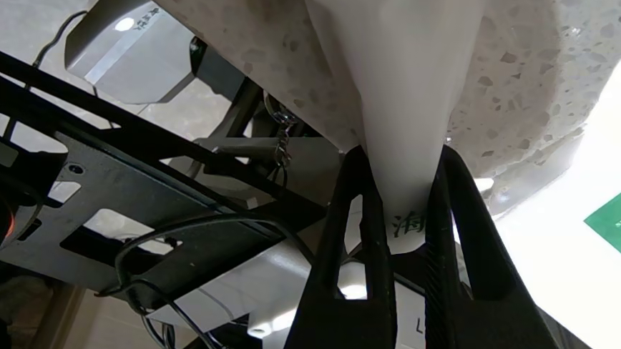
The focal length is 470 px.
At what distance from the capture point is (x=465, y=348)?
0.238 feet

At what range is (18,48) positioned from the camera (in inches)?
45.40

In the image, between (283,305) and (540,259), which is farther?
(283,305)

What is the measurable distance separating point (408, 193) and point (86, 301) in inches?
74.15

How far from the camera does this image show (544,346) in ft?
0.235

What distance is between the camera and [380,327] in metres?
0.080

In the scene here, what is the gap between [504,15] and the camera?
0.298 feet

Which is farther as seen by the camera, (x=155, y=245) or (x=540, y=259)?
(x=155, y=245)

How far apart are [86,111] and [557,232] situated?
0.221m

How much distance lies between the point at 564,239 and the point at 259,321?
0.296 m

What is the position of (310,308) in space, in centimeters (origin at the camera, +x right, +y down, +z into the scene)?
(0.0, 2.4, 8.5)

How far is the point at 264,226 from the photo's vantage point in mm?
281

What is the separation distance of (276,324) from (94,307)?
1591mm

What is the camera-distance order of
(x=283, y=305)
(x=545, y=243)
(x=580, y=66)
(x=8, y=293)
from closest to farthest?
(x=580, y=66) < (x=545, y=243) < (x=283, y=305) < (x=8, y=293)

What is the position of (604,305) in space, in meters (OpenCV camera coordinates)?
(0.127, 0.057, 0.188)

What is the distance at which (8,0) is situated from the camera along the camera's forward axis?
105.3cm

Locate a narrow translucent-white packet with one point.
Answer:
(397, 45)

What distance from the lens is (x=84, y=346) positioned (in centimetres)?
168.1
